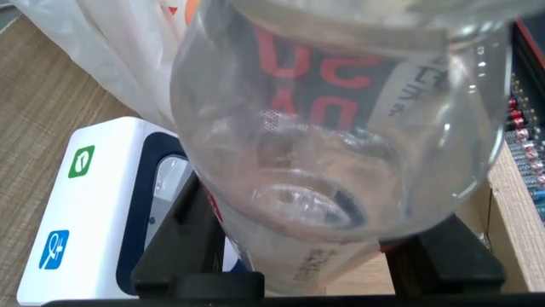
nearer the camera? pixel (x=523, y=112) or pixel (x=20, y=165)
pixel (x=20, y=165)
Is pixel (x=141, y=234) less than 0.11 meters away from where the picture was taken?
no
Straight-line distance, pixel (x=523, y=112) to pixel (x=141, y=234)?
1.017 meters
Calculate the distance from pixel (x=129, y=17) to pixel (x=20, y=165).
0.100 meters
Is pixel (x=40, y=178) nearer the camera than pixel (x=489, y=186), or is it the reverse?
pixel (x=40, y=178)
